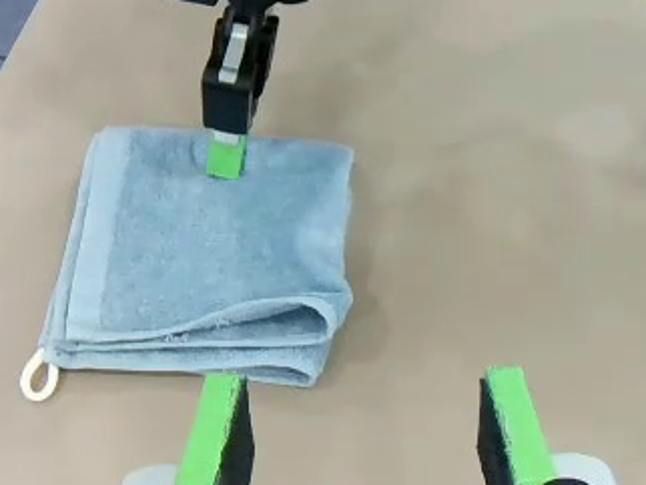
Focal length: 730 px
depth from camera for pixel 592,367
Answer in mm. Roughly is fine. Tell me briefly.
Pixel 592,367 sits 423mm from the camera.
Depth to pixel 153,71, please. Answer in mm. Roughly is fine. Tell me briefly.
Measured from the camera, pixel 153,71 is 565mm away.
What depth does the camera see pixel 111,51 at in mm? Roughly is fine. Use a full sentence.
The distance between the camera and pixel 111,51 comes out to 581mm.
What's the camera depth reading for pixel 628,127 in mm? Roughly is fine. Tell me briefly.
The camera sees pixel 628,127 at a depth of 549mm.
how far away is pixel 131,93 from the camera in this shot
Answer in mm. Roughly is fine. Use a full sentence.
From where the picture was taken, pixel 131,93 is about 550mm away.
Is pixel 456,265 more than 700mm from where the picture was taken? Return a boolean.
false
